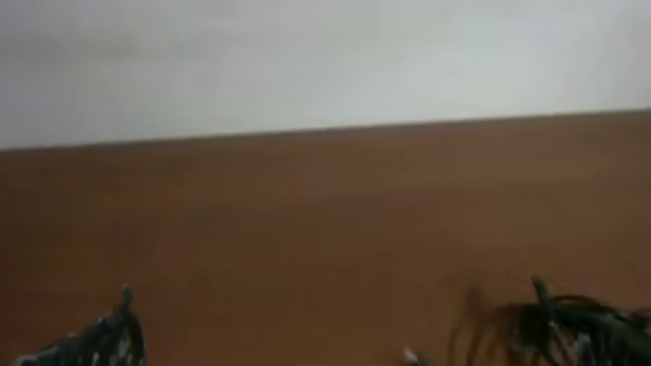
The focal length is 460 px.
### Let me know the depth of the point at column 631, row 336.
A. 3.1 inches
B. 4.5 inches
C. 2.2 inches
A

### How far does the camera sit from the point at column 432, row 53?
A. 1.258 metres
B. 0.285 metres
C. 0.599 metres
C

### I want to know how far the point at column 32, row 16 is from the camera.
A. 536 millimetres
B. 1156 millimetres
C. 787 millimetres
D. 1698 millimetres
A

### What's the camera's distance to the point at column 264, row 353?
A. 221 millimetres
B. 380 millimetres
B

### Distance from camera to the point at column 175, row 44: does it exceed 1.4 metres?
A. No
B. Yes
A

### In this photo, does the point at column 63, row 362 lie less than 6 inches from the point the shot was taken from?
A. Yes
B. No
A

